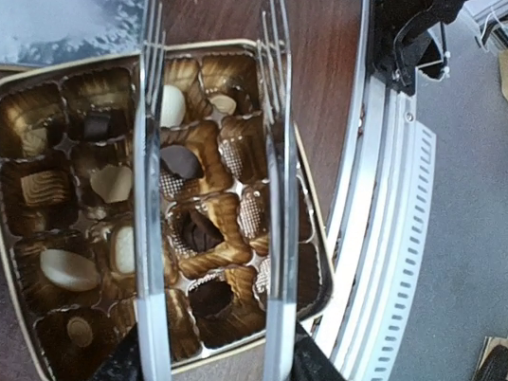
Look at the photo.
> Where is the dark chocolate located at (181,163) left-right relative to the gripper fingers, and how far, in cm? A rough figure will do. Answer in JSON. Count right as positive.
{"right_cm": -2}
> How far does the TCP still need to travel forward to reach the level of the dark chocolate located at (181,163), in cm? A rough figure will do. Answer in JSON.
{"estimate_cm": 12}
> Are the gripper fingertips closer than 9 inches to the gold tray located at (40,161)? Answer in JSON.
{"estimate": true}
